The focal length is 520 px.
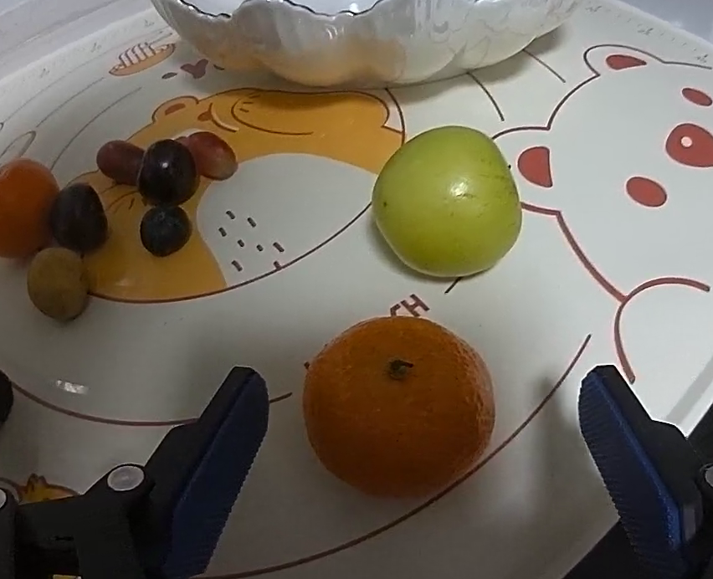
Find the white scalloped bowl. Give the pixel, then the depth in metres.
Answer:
(498, 11), 0.191 metres

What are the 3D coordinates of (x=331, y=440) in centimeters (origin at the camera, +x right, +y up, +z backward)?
(-0.6, -3.5, -11.7)

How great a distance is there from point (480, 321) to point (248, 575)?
0.346 feet

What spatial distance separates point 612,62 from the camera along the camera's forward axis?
26.8 centimetres

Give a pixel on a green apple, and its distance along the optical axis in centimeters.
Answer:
(448, 200), 14.7 centimeters

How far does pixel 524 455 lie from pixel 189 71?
0.955ft

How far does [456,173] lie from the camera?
146 millimetres

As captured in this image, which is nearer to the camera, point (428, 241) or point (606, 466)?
point (606, 466)

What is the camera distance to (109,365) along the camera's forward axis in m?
0.166

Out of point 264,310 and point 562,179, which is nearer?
point 264,310

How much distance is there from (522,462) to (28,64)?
18.76 inches

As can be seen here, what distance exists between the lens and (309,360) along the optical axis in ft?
0.531

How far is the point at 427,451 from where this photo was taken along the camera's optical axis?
110 mm

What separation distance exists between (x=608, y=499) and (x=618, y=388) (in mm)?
49

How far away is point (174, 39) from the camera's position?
337 millimetres

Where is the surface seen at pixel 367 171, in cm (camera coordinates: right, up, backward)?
(0.4, 5.0, -21.7)

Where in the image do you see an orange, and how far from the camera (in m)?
(398, 404), 0.111 m

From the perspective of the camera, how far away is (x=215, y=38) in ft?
0.707

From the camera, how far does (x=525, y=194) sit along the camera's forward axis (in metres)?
0.199

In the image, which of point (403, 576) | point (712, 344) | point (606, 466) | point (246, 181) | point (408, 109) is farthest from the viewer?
point (408, 109)
